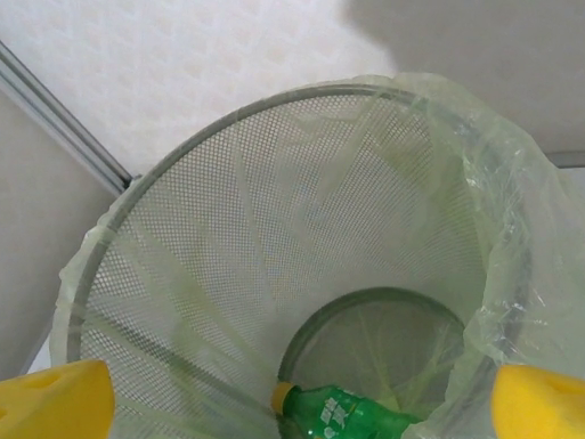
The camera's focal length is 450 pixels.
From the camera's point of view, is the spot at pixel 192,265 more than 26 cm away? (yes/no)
yes
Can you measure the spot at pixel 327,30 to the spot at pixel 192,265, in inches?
They're about 12.0 in apart.
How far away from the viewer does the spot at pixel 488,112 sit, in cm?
About 22.2 cm from the camera.
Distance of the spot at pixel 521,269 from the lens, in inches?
I'd estimate 7.1 in.
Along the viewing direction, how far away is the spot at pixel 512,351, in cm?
It's 16.6 cm away.
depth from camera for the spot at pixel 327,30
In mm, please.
It's 495 mm away.
